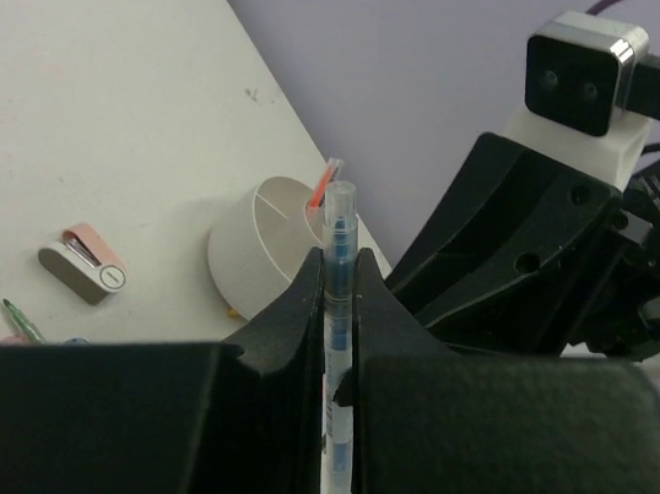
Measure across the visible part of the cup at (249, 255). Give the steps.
True size ≈ 12.1 cm
Edge pixels: (215, 285), (309, 204)
Apparent size = √((309 − 215)² + (285 − 204)²) = 124 px
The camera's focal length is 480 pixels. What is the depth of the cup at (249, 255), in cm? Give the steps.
Depth = focal length × true size / apparent size = 480 × 12.1 / 124 = 46.8 cm
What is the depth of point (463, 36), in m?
0.74
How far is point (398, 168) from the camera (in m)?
0.82
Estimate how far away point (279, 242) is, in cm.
47.9
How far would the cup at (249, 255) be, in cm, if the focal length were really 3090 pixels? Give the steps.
Depth = focal length × true size / apparent size = 3090 × 12.1 / 124 = 301.5 cm
